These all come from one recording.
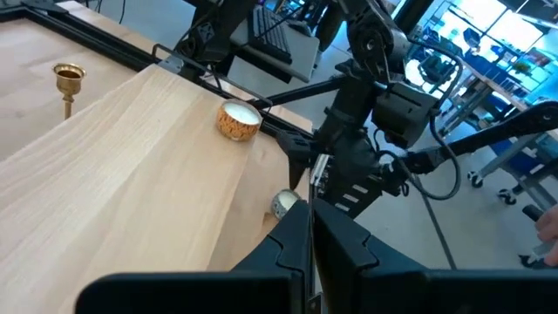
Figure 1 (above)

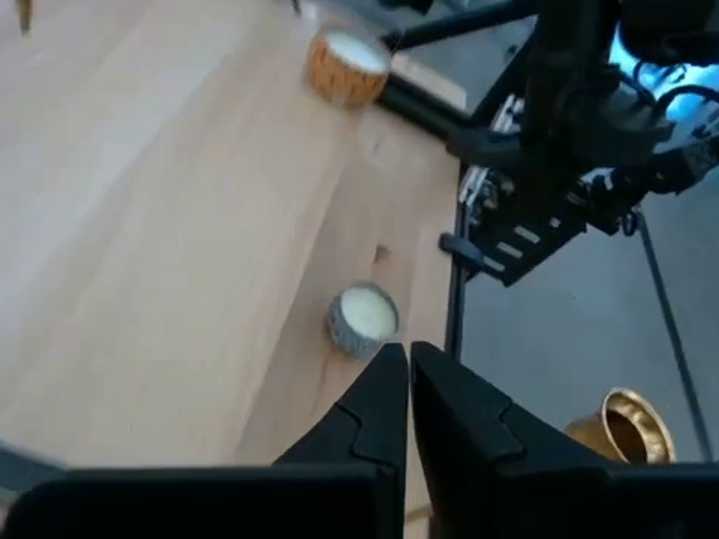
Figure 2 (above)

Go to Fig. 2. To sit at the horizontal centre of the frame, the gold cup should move left.
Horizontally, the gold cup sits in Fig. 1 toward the left.
